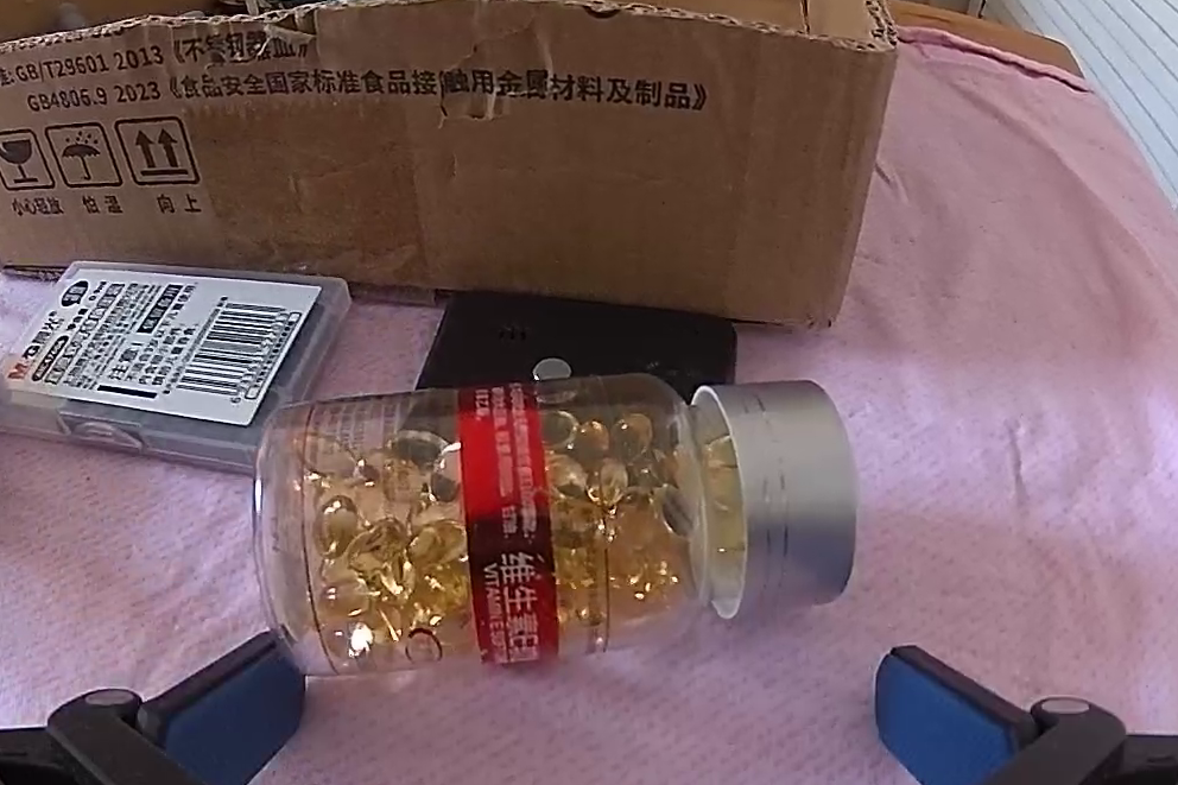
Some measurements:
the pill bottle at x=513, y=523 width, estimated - 4.2 cm
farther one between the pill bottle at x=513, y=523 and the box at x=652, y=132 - The box
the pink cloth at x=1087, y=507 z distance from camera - 17.6 cm
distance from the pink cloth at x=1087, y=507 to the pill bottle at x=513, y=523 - 13.3 cm
